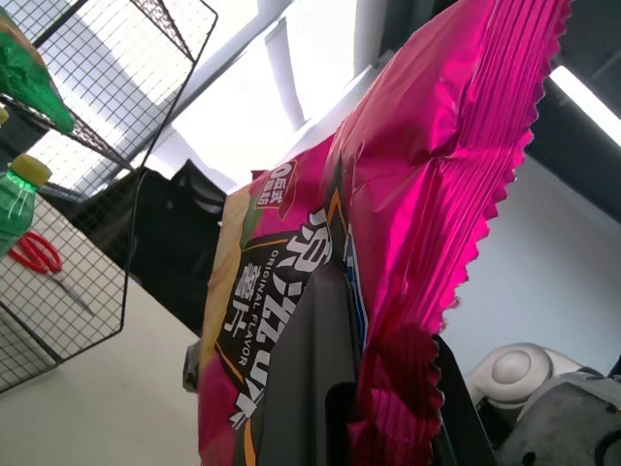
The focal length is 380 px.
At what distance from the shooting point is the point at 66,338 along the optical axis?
45.0 centimetres

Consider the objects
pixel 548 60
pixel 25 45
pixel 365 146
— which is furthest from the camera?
pixel 25 45

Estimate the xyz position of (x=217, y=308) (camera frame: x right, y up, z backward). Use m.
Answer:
(-0.035, -0.028, -0.146)

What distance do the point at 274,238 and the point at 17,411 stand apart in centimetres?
33.4

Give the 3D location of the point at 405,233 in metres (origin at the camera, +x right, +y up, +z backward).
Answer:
(0.016, 0.000, -0.064)

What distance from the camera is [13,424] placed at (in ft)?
1.01

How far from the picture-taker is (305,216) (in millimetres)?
131

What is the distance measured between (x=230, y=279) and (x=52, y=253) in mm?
559

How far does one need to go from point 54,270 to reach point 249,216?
52.3cm

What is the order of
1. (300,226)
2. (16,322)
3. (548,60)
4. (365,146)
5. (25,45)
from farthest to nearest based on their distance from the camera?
(16,322) → (25,45) → (300,226) → (365,146) → (548,60)

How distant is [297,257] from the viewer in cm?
12.2

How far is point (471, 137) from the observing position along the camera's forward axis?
6.4 centimetres

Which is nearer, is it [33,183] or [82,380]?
[33,183]

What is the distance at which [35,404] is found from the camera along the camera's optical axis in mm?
340

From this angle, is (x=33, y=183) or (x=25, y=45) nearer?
(x=25, y=45)

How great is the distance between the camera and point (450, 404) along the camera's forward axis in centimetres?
6.5

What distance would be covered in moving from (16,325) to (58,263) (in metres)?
0.18

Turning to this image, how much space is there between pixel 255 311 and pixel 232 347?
0.01 metres

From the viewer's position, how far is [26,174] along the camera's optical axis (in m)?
0.33

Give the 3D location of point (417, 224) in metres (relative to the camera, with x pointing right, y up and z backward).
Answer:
(0.018, 0.002, -0.064)

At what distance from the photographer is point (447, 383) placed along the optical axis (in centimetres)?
6.8

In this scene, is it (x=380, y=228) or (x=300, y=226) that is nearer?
(x=380, y=228)

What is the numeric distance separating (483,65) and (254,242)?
101 millimetres
